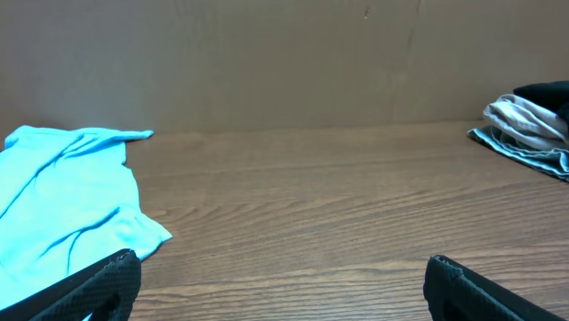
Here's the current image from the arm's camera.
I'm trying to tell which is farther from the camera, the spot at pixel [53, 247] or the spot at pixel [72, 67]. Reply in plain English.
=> The spot at pixel [72, 67] is more distant.
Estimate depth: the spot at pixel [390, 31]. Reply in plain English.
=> That's 55.4 cm.
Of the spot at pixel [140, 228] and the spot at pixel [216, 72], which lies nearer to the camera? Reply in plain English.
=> The spot at pixel [140, 228], it seems.
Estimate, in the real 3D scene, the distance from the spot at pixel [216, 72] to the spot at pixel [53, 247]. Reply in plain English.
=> The distance is about 36.4 cm.
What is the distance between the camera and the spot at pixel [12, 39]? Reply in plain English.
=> The depth is 46.5 cm.
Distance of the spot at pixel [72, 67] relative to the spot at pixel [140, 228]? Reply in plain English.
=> Roughly 34.4 cm.
